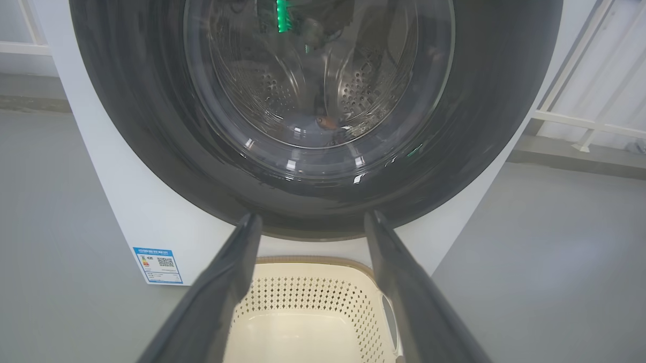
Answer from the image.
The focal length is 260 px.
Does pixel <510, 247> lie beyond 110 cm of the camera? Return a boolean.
false
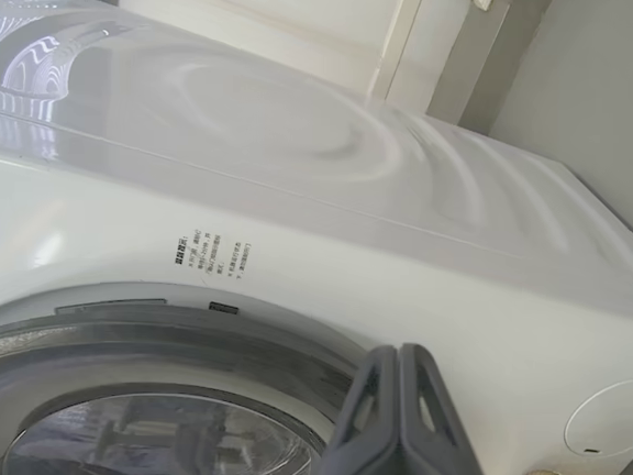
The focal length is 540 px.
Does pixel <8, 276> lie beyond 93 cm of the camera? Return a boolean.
false
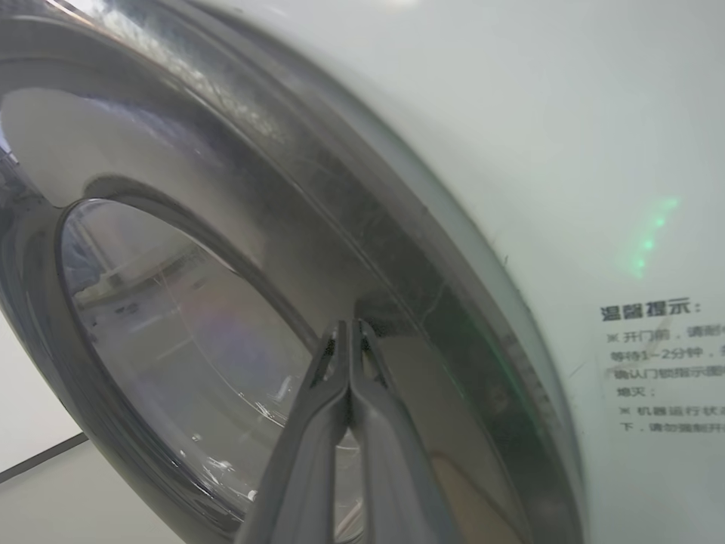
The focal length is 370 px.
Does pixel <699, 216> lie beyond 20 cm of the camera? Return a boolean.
false
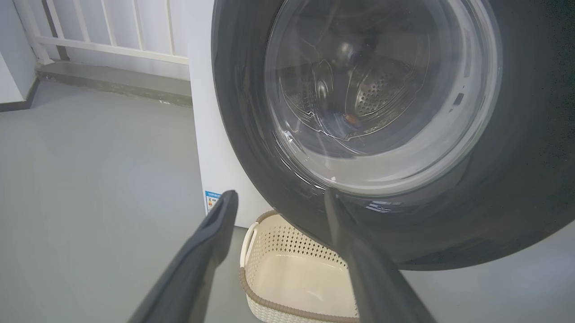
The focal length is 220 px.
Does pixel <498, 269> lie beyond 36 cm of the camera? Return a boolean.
true
